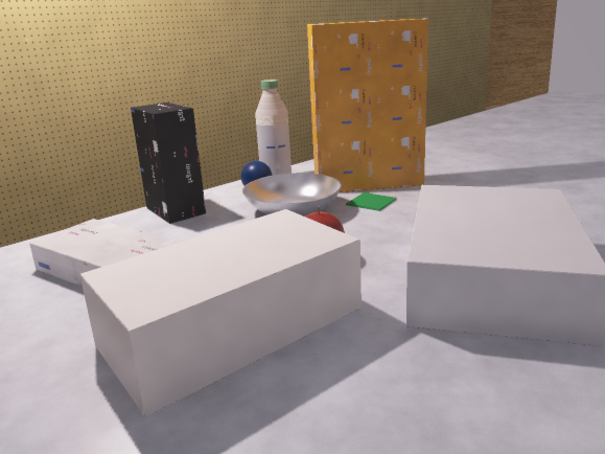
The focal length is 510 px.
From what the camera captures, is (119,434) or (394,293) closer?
(119,434)

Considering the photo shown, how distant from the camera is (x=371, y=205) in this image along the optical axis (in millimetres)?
820

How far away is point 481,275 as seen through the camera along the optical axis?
0.467 metres

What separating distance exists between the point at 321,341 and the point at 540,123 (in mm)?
1104

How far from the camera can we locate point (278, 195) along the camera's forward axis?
2.851ft

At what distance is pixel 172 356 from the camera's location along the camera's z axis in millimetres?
416

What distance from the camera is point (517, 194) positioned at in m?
0.635

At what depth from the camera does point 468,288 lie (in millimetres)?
475

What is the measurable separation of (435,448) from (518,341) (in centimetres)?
15.8

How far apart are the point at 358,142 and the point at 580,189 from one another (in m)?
0.377

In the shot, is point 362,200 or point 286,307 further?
point 362,200

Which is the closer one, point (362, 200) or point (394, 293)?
point (394, 293)

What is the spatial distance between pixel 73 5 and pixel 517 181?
900 millimetres

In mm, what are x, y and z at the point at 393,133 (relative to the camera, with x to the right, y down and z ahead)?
(156, -160, 869)

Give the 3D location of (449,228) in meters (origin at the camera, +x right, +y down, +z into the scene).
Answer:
(0.158, 0.001, 0.548)

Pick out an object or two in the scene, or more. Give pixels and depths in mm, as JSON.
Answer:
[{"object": "tile", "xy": [371, 201], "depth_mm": 838}, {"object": "box", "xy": [218, 302], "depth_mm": 429}]

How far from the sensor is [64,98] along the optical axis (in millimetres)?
1014

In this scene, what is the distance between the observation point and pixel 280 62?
4.385 feet
